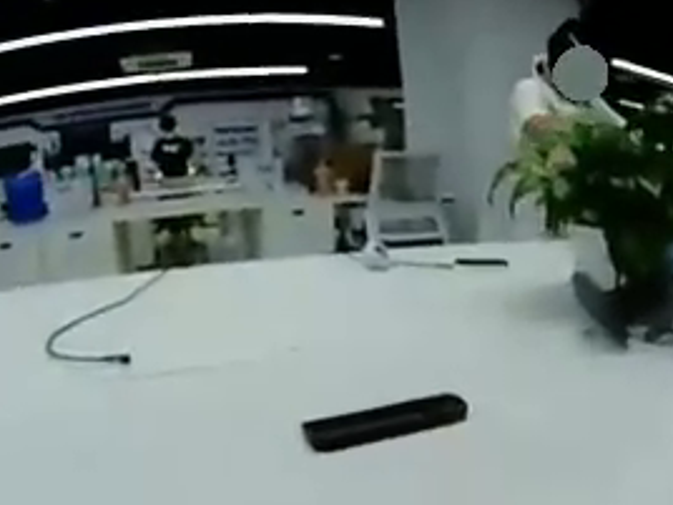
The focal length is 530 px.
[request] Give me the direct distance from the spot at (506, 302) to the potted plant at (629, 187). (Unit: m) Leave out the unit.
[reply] 0.268
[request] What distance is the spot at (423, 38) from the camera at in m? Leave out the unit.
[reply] 3.415
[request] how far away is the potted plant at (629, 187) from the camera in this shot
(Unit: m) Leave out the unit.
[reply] 0.671
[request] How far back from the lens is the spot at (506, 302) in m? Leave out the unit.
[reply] 0.810
